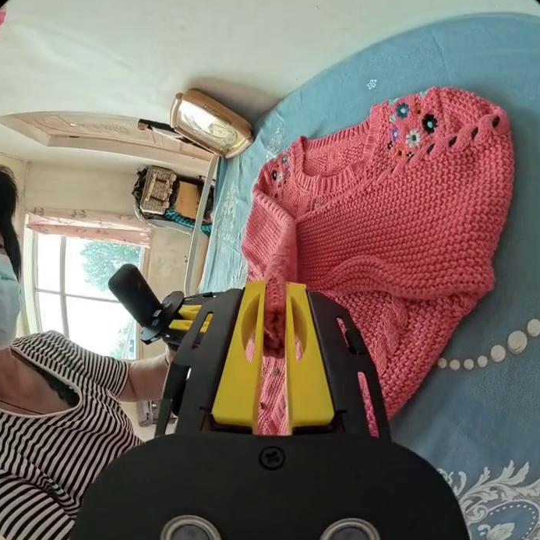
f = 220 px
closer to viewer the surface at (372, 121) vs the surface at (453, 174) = The surface at (453, 174).
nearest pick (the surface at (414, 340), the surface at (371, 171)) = The surface at (414, 340).
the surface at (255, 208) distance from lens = 609 mm.
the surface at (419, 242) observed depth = 211 mm.
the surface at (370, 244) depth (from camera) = 282 mm.
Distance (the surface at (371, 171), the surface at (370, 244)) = 116 mm.
